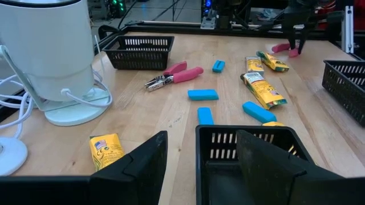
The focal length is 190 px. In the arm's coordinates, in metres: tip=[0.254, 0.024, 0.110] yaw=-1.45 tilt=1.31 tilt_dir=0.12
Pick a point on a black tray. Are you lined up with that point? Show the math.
Black tray: at (222, 178)
Spot straight below the gripper: (196, 199)
Gap right in the picture ≈ 0.036 m
Gap up in the picture ≈ 0.055 m
Picture right, in the arm's axes = (cos(yaw), sin(yaw)) = (cos(-1.45), sin(-1.45)) = (0.121, -0.993)
Picture up, in the arm's axes = (-sin(yaw), cos(yaw)) = (0.993, 0.121)
Move = gap right · picture right + gap up · picture up = 0.036 · (0.121, -0.993) + 0.055 · (0.993, 0.121) = (0.059, -0.029) m
Target = tip + move = (0.254, 0.024) + (0.059, -0.029) = (0.313, -0.005) m
Distance to move = √(0.059² + (-0.029)²) = 0.066 m
Lined up (within 0.02 m)? 0.066 ≥ 0.02, so no
